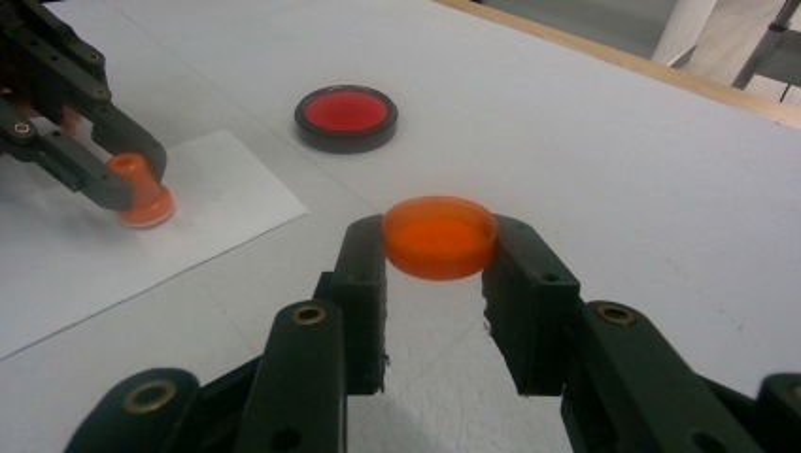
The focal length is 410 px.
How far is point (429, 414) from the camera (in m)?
0.148
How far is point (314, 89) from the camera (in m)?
0.319
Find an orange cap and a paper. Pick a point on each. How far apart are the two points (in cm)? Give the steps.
Orange cap: pixel (152, 210), depth ~ 20.5 cm
Paper: pixel (78, 261), depth ~ 19.1 cm
Offset in the image plane ~ 3.6 cm
Depth offset = 20.5 - 19.1 = 1.4 cm
Total distance = sqrt(offset in the image plane**2 + depth offset**2) = sqrt(3.6**2 + 1.4**2) = 3.9 cm
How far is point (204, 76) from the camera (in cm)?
32.8
